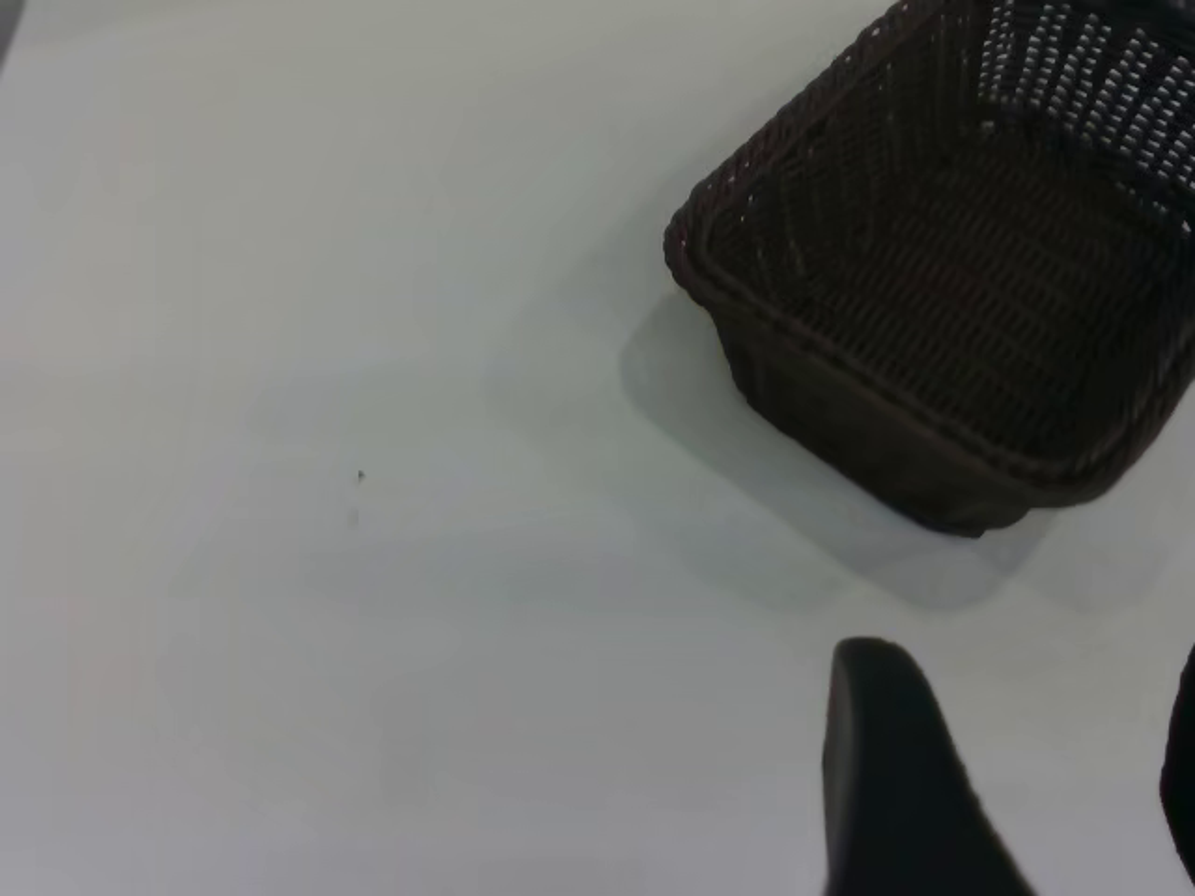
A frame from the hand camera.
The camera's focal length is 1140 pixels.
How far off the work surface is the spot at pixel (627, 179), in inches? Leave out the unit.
0
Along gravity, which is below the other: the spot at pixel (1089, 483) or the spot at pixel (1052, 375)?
spot at pixel (1052, 375)
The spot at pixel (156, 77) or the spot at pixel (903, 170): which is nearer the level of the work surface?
spot at pixel (156, 77)
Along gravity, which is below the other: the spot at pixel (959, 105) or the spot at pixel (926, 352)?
spot at pixel (926, 352)
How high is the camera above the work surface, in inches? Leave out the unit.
18
